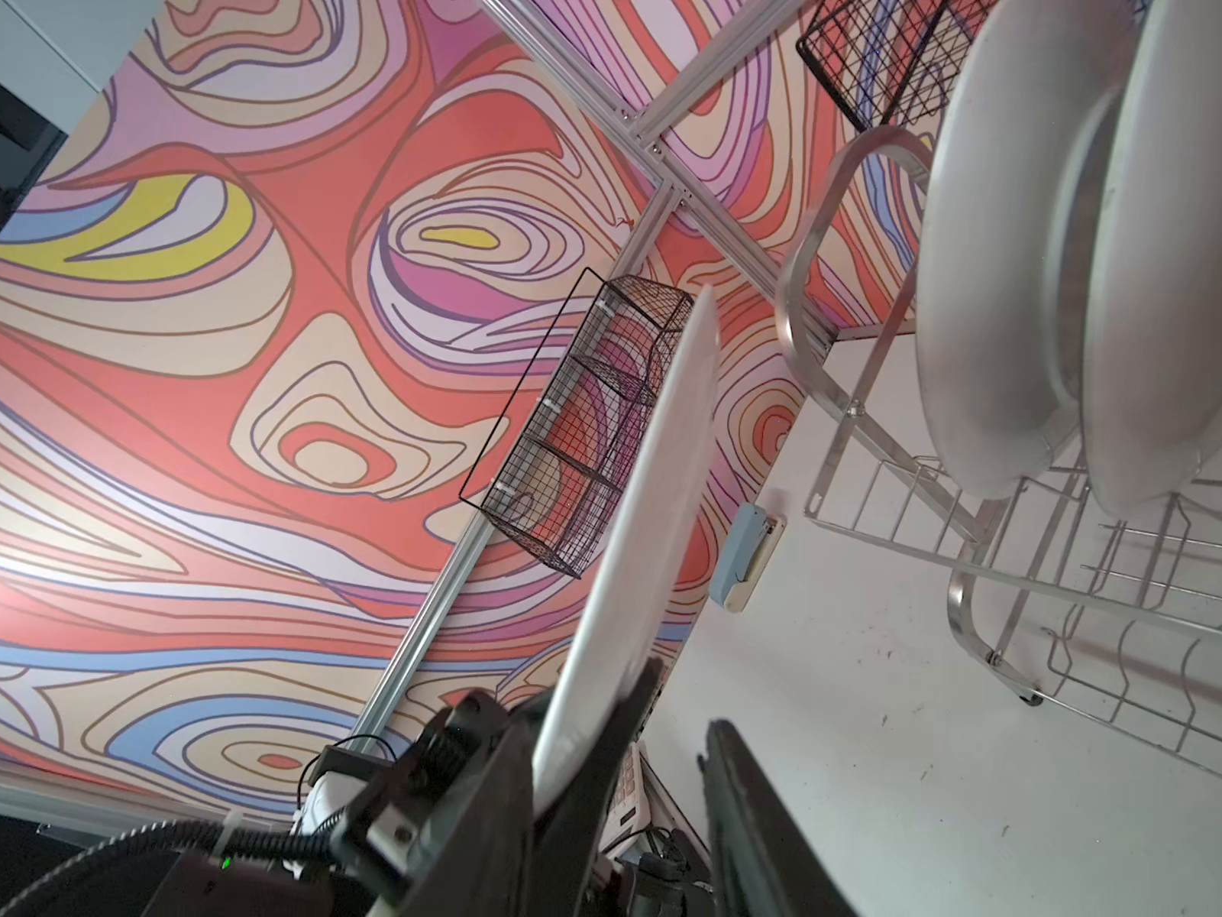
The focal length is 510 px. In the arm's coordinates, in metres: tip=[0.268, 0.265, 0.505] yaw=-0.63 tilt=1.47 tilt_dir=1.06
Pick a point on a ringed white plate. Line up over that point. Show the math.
Ringed white plate: at (1019, 166)
Where the gripper would land: below the image
Offset right in the image ≈ 0.143 m
Offset up in the image ≈ 0.139 m
Image right, in the arm's axes = (cos(yaw), sin(yaw)) = (cos(-0.63), sin(-0.63)) = (0.808, -0.589)
Image up, in the arm's axes = (-sin(yaw), cos(yaw)) = (0.589, 0.808)
Move = offset right · image right + offset up · image up = 0.143 · (0.808, -0.589) + 0.139 · (0.589, 0.808) = (0.197, 0.028) m
Target = tip + move = (0.268, 0.265) + (0.197, 0.028) = (0.465, 0.293) m
Distance to move = √(0.197² + 0.028²) = 0.199 m
Lined up before moving (within 0.02 m)? 0.199 ≥ 0.02, so no
